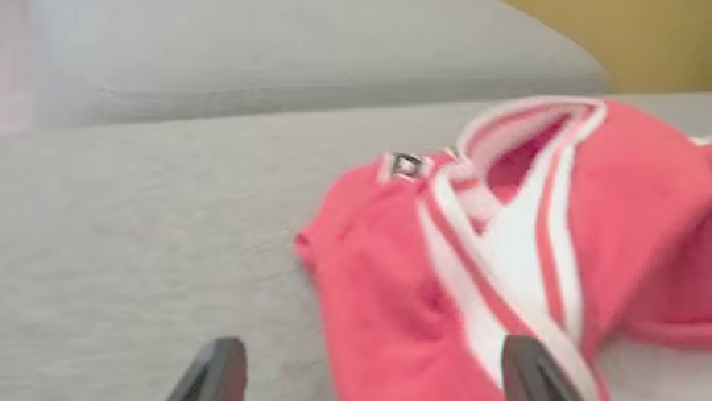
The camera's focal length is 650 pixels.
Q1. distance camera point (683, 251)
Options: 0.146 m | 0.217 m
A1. 0.146 m

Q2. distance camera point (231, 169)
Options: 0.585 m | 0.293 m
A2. 0.293 m

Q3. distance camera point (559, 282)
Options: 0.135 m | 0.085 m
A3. 0.135 m

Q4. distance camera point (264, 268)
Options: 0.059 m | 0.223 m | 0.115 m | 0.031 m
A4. 0.223 m

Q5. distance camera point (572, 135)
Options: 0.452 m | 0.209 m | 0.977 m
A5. 0.209 m

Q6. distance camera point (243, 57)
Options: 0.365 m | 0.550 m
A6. 0.550 m

